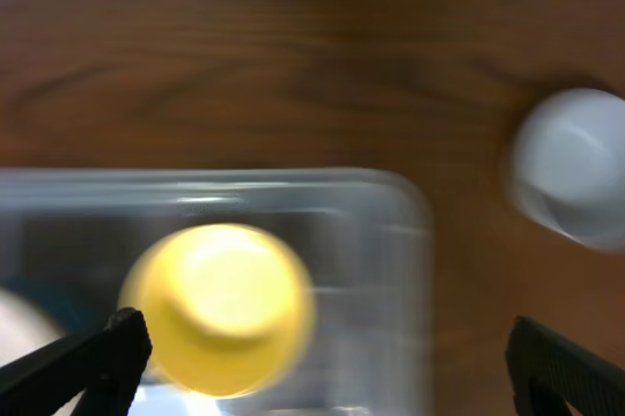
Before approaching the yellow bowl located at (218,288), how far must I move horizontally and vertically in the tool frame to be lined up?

Left: 86 mm / down: 117 mm.

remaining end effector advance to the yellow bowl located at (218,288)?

179 mm.

